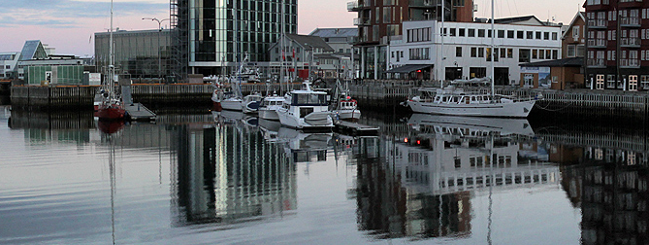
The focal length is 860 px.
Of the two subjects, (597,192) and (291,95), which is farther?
(291,95)

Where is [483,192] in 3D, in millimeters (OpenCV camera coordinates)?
(5350, 2379, 29930)

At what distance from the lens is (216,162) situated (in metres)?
38.5

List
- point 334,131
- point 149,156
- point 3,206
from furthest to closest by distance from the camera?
point 334,131, point 149,156, point 3,206

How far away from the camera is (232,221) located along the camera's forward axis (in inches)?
931

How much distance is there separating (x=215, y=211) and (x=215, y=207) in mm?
751

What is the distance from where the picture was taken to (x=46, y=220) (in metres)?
23.2

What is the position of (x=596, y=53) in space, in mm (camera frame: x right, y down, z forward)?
(23385, -5943, 77066)

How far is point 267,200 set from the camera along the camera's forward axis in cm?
2740

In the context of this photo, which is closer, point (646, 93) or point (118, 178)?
point (118, 178)

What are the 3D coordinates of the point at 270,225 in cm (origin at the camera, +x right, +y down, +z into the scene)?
(-146, 273, 2309)

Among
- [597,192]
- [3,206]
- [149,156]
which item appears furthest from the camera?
[149,156]

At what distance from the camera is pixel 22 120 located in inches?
2701

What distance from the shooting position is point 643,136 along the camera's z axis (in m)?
51.0

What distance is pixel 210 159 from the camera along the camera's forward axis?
39668mm

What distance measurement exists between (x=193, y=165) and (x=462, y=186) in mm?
11999

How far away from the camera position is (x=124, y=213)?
80.5 ft

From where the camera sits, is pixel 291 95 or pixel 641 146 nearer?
pixel 641 146

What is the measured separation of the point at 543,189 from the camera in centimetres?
3082

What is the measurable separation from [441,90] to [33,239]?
55904 mm

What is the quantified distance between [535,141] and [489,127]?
10.7 meters

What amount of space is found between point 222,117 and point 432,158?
35655mm

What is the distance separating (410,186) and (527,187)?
409cm
